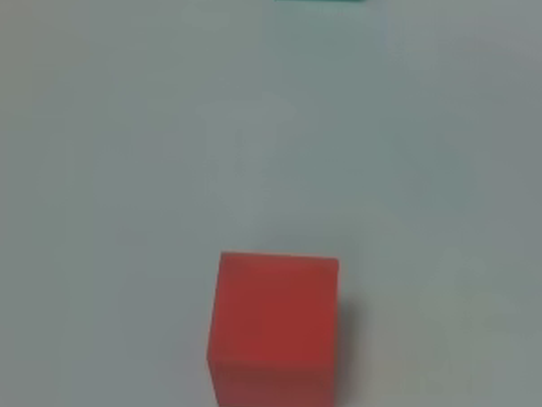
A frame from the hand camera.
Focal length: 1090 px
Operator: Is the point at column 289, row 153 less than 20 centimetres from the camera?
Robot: No
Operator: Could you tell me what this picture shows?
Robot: A red block sits on a plain, pale grayish surface, with a sliver of something green just visible at the top edge.
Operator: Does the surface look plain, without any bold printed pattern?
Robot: Yes, it looks plain.
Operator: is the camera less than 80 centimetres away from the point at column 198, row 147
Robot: Yes
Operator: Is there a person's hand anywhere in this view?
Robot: No, there's no hand in view.
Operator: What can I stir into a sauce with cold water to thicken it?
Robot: Cornstarch
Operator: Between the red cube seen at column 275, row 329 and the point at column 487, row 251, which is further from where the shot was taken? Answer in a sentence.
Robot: The point at column 487, row 251 is further.
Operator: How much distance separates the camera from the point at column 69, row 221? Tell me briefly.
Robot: Maybe 43.1 centimetres.
